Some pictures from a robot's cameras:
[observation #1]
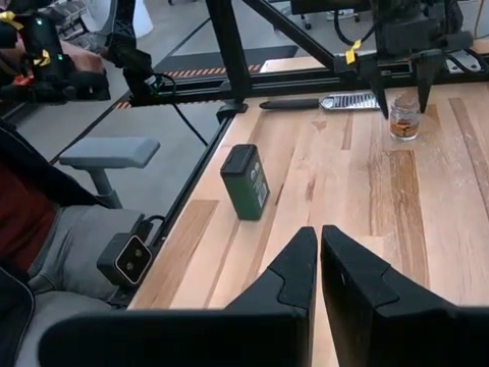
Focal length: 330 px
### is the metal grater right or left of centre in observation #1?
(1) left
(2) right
2

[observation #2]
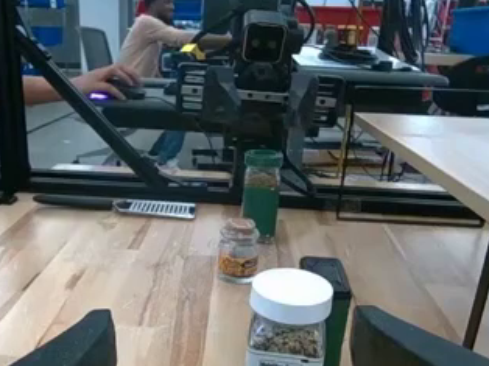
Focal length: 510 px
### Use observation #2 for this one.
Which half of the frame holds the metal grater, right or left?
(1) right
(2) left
2

